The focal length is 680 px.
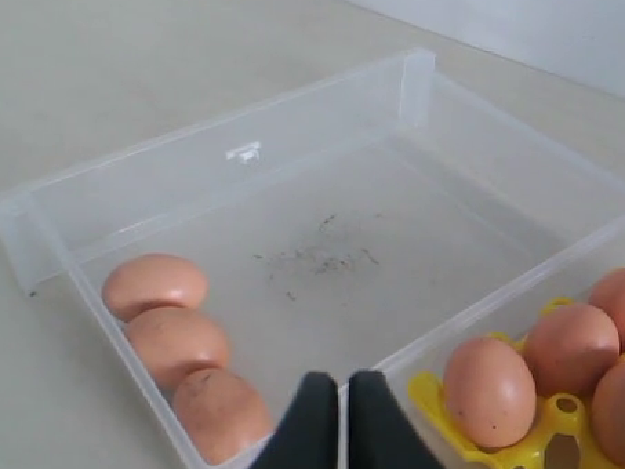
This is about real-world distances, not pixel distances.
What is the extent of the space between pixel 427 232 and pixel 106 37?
462 mm

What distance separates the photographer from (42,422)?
1.245ft

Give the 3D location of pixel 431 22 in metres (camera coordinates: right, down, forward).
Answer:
(0.133, -0.237, 0.759)

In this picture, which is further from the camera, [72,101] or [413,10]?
[413,10]

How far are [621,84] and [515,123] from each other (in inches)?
8.24

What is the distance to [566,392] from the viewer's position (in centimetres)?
32.9

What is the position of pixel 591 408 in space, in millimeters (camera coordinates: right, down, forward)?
(131, 82, 315)

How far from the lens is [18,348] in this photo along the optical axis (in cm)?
42.1

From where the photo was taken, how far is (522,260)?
1.540ft

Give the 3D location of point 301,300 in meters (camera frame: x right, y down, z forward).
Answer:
(-0.007, 0.043, 0.444)

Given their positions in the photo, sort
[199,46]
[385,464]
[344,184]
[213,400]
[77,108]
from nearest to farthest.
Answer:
[385,464] → [213,400] → [344,184] → [77,108] → [199,46]

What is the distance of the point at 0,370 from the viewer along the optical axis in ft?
1.343

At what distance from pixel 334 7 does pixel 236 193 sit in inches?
15.64

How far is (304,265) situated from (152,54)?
0.374 meters

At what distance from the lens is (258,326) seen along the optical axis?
0.427 metres

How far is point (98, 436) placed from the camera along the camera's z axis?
37.1 cm

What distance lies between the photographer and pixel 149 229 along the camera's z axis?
496 mm

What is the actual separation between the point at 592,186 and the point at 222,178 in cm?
26.5

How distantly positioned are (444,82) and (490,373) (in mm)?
304

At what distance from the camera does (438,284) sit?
1.481 feet

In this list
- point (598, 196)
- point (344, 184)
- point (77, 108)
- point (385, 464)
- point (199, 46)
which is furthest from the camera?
point (199, 46)

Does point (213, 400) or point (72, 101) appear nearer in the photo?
point (213, 400)
